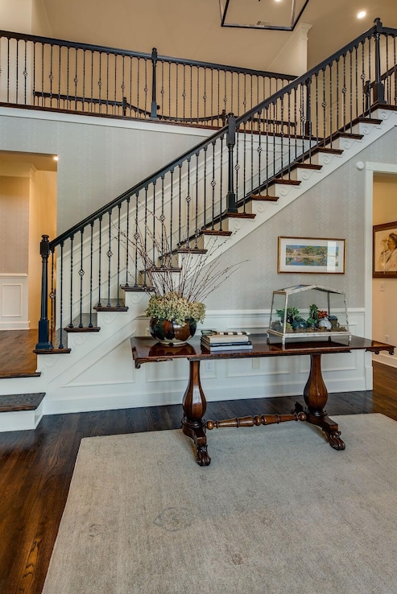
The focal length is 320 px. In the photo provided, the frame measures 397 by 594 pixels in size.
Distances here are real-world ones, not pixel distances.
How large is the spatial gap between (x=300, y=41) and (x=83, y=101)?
4.44 meters

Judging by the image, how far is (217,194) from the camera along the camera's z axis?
183 inches

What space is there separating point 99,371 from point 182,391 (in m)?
0.85

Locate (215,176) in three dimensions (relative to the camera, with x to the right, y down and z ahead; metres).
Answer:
(0.23, -1.75, 4.57)

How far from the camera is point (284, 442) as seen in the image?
2631mm

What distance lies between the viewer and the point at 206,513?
1825 mm

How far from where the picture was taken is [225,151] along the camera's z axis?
14.8ft

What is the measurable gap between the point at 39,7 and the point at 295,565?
7.69 metres

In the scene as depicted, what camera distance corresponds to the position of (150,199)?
4274 mm

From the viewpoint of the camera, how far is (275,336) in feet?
9.69

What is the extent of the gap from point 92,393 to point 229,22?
693cm

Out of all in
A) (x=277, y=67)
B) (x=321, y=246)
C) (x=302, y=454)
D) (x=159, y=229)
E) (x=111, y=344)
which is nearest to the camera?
(x=302, y=454)

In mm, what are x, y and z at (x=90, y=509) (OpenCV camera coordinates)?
(-588, 1140, 1803)

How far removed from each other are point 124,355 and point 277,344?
1408 millimetres

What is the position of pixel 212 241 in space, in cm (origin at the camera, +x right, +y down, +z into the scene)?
(13, -57, 327)

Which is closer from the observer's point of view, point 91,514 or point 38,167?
point 91,514

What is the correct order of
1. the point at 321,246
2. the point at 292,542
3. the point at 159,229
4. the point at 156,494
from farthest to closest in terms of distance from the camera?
1. the point at 159,229
2. the point at 321,246
3. the point at 156,494
4. the point at 292,542

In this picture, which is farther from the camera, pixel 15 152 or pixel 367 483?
pixel 15 152

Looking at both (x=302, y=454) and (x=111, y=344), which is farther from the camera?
(x=111, y=344)

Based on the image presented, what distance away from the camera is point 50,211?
6561 mm

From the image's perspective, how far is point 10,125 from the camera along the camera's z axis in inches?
148

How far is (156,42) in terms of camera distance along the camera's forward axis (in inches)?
245

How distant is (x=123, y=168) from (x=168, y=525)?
13.0 feet
